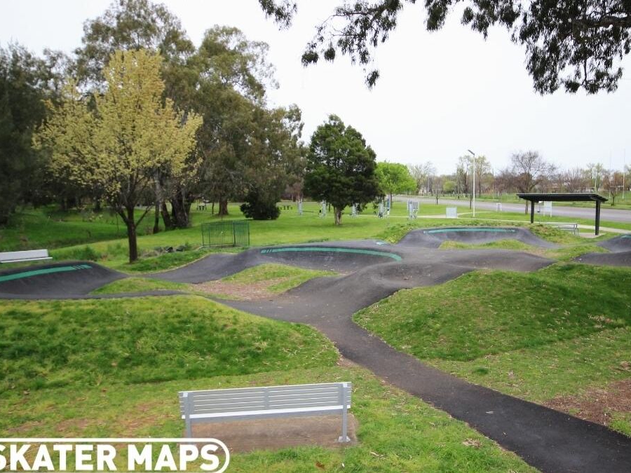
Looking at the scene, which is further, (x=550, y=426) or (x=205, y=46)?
(x=205, y=46)

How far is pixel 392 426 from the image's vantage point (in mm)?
5924

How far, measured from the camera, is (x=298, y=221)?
48.7 metres

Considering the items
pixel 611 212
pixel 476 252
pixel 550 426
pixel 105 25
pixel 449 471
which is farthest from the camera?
pixel 611 212

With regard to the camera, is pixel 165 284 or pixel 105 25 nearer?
pixel 165 284

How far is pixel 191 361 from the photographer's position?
8930mm

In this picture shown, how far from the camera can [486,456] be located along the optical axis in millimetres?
5132

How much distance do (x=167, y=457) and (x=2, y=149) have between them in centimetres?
1391

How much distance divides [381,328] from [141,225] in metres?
38.5

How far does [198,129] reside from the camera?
1443 inches

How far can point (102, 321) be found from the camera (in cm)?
975

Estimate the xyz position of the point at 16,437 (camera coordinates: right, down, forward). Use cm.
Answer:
(-402, 271, 604)

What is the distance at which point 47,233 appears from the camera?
36201mm

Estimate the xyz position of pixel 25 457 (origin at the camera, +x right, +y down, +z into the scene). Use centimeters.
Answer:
(-345, 263, 533)

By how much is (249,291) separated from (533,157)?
6468cm

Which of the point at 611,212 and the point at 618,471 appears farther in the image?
the point at 611,212

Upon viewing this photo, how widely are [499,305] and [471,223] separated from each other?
76.3ft

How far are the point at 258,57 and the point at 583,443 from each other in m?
40.1

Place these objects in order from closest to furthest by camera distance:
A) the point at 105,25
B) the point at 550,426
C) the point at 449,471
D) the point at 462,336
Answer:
the point at 449,471
the point at 550,426
the point at 462,336
the point at 105,25

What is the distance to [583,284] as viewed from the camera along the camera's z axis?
1289 centimetres

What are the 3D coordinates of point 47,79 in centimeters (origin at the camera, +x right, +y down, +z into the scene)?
(-2039, -1194, 3412)

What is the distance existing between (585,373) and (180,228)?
37289 mm

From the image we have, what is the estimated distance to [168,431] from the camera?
588cm
